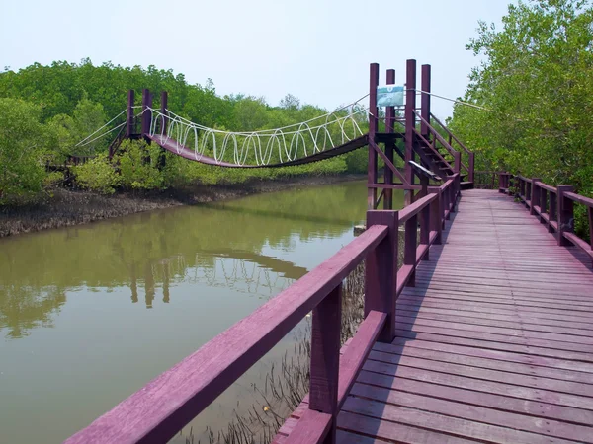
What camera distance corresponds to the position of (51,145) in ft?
61.2

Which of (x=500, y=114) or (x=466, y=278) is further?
(x=500, y=114)

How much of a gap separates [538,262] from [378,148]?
28.0 ft

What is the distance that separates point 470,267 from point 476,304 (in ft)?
4.34

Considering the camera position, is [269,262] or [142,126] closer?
[269,262]

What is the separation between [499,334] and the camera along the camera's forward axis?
10.2 ft

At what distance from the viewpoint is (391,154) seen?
49.5ft

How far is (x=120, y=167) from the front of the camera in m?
21.7

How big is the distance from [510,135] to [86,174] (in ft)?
49.1

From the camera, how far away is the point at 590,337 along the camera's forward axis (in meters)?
3.06

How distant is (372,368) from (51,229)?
586 inches

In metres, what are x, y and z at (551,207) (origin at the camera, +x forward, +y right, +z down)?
(6.89, 3.32, -0.19)

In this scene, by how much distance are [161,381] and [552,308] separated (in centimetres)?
343

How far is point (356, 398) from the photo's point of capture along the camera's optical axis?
90.0 inches

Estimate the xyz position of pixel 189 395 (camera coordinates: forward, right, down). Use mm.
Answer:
(892, -180, 292)

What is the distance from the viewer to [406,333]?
312cm

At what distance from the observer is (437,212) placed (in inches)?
239

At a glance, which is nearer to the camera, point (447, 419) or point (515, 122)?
point (447, 419)

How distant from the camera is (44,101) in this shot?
104 ft

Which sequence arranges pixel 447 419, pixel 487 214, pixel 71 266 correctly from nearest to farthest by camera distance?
pixel 447 419
pixel 487 214
pixel 71 266

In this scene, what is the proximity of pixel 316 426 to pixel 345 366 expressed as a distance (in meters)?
0.48

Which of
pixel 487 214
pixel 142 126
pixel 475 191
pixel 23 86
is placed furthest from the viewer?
pixel 23 86

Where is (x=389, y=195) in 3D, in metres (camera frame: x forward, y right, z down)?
(15.17, 2.67, -0.75)
